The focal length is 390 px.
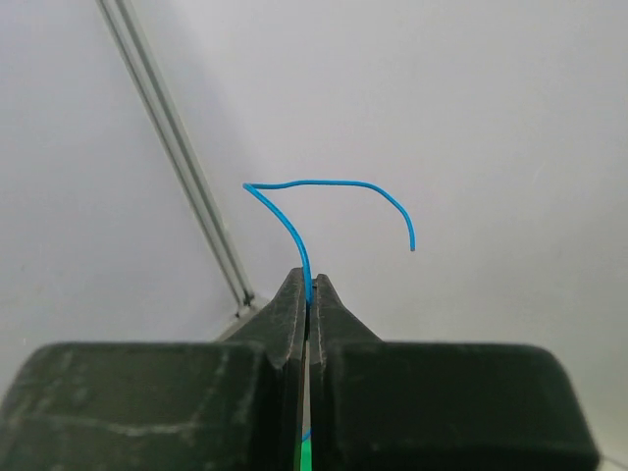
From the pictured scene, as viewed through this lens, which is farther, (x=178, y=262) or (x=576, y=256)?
(x=178, y=262)

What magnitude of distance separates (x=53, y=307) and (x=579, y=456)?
607mm

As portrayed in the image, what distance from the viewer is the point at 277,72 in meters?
0.385

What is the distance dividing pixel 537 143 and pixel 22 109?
0.525m

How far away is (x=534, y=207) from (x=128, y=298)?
1.798 feet

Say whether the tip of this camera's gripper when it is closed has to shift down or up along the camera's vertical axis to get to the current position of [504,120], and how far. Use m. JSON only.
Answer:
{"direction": "up", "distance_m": 0.100}

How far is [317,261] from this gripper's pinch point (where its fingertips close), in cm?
38.5

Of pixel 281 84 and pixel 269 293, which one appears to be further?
pixel 269 293

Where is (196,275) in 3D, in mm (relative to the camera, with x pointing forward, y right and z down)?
(661, -205, 69)

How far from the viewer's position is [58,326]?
1.687 feet

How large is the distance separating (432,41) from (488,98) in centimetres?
5.7

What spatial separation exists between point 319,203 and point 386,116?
153 mm

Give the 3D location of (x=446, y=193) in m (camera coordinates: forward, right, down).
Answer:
(0.338, 0.116, -0.036)

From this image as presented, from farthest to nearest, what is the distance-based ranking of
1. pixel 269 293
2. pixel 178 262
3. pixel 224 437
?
pixel 269 293 → pixel 178 262 → pixel 224 437

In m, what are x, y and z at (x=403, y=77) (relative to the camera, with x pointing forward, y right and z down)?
(0.303, 0.070, -0.125)

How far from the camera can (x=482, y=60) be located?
0.856 ft

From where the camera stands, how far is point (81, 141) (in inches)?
19.13

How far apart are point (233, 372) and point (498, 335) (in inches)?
16.48

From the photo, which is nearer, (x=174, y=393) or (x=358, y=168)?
(x=174, y=393)

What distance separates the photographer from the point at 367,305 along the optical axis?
0.515 metres

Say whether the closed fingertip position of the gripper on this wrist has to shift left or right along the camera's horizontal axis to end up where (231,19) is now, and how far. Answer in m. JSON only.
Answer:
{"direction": "left", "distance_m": 0.082}

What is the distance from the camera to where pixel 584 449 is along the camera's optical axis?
30mm

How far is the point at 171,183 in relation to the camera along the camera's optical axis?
58.9 centimetres

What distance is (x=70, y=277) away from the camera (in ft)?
1.679

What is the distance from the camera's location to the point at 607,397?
0.349 metres

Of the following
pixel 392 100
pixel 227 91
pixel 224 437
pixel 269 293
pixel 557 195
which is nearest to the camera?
pixel 224 437

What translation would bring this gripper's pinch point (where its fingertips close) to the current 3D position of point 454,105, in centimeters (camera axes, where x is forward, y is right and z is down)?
(14.0, 10.8, -11.6)
